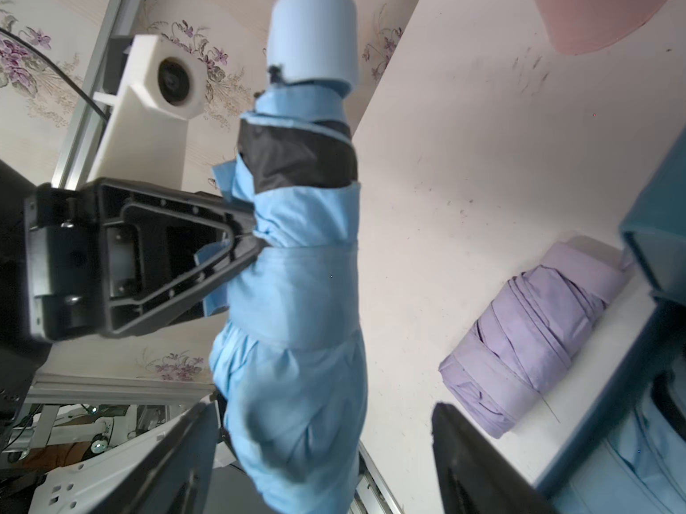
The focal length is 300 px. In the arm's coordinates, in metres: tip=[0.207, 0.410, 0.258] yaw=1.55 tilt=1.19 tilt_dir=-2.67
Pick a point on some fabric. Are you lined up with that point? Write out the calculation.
Fabric: at (507, 362)
Going straight down, the gripper lands at: (557, 422)
Offset right in the image: about -0.013 m
Offset up in the image: about 0.041 m
Image right, in the arm's axes = (cos(yaw), sin(yaw)) = (cos(1.55), sin(1.55)) = (0.021, 1.000)
Image up, in the arm's axes = (-sin(yaw), cos(yaw)) = (-1.000, 0.021)
Move = offset right * image right + offset up * image up = -0.013 * (0.021, 1.000) + 0.041 * (-1.000, 0.021) = (-0.041, -0.012) m
Target = tip + move = (0.207, 0.410) + (-0.041, -0.012) = (0.166, 0.398) m
Length of the move = sqrt((-0.041)^2 + (-0.012)^2) = 0.043 m
Lined up (within 0.02 m)? 0.043 >= 0.02, so no
